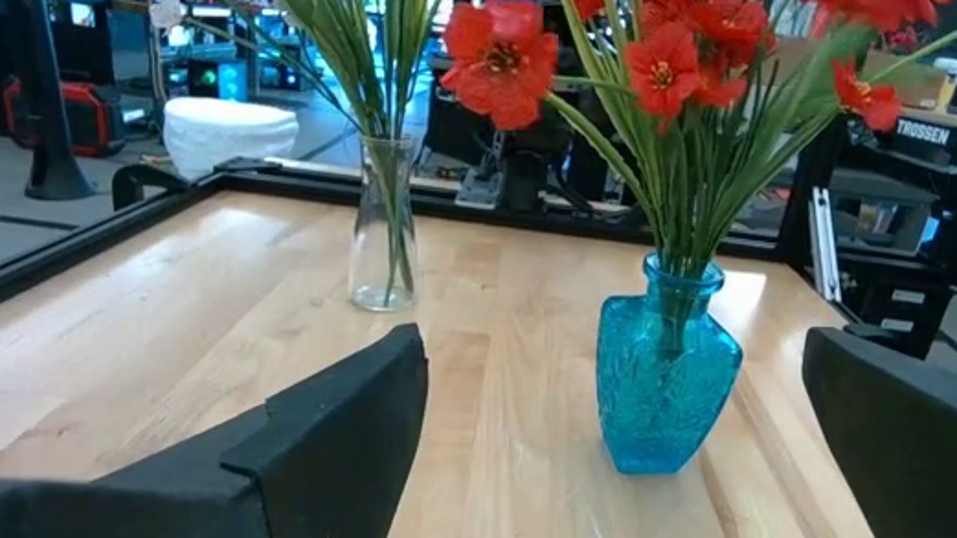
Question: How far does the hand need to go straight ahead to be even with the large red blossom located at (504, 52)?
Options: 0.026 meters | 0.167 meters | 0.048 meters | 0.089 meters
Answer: 0.167 meters

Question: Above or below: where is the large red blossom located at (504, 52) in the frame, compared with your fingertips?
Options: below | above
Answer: above

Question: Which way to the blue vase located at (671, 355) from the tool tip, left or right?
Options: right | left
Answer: right

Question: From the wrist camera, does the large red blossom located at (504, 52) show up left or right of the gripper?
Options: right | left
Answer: left

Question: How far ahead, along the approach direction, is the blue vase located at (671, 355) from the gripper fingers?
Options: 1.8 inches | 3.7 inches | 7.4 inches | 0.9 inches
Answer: 7.4 inches

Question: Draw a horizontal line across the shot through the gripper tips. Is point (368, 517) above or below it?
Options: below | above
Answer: below

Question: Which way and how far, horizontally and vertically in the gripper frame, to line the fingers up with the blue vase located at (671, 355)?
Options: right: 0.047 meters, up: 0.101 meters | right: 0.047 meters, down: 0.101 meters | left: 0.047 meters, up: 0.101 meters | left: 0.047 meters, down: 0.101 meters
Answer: right: 0.047 meters, down: 0.101 meters

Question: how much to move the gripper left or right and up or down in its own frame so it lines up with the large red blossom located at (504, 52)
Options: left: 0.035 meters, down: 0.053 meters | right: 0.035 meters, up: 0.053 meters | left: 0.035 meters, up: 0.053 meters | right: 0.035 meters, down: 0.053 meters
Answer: left: 0.035 meters, up: 0.053 meters

